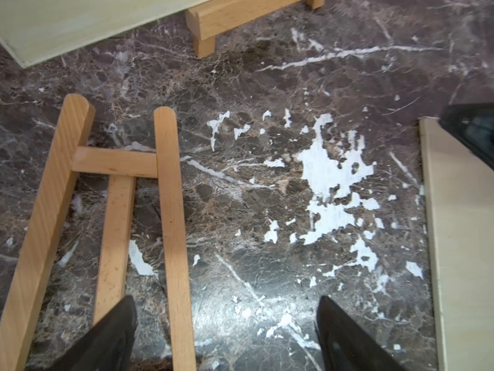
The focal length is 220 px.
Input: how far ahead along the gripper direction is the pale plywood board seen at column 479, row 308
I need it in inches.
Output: That'd be 4.2 inches.
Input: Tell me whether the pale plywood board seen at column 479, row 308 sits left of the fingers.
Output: Nope
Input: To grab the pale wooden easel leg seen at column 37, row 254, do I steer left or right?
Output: Going by the photo, left.
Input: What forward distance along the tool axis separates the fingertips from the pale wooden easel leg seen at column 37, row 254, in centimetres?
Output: 5.7 centimetres in the pointing direction.
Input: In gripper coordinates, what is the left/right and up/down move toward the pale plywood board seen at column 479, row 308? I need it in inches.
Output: Aligning the claw with the pale plywood board seen at column 479, row 308 in gripper coordinates takes 12.1 inches to the right and 6.1 inches down.
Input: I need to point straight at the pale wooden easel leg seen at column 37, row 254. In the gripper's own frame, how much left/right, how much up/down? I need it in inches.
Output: It's 5.4 inches to the left and 1.0 inches down.
